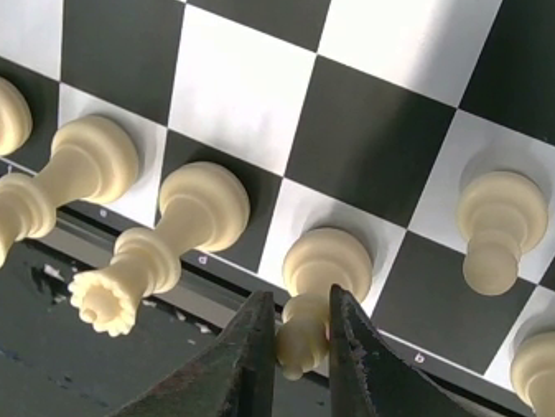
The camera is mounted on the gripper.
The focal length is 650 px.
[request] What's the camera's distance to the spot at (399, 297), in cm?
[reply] Approximately 17.6 cm.
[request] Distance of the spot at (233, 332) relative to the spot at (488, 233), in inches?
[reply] It's about 2.4 in.
